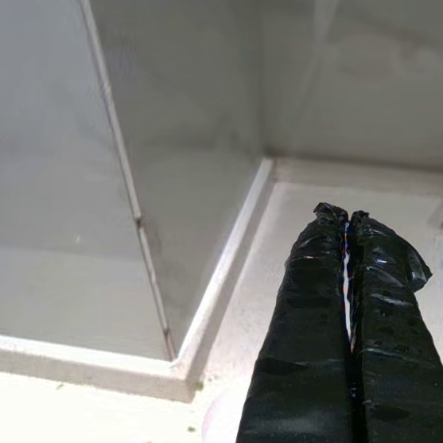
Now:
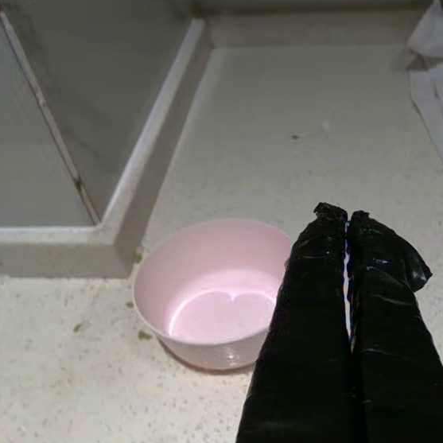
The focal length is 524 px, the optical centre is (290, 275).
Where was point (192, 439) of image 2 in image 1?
out of view
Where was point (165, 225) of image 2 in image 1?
[223, 356]
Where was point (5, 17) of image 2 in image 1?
[144, 230]
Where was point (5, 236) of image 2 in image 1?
[99, 359]
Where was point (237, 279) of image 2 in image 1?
hidden
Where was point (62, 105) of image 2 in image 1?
[167, 277]
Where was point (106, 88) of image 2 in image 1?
[196, 249]
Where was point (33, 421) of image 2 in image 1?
out of view
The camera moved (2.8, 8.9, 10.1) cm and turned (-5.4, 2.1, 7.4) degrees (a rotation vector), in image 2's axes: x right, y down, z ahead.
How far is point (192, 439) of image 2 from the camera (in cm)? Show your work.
Same point in image 1: out of view, so can't triangulate
Estimated depth ~ 33.4 cm
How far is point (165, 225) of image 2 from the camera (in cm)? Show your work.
Same point in image 1: (223, 356)
Lens distortion: small
Without the rotation = (223, 356) rotated by (5.4, -2.1, -7.4) degrees = (212, 316)
Parallax in y = 316 - 225 = 91 px
Pixels from centre = 316 - 275 = 41 px
Depth = (focal length * move down - pixels from centre * move ahead) / parallax = (524 * 8.9 - 41 * 10.1) / 91 = (4663.6 - 414.1) / 91 = 4249.5 / 91 = 46.7 cm
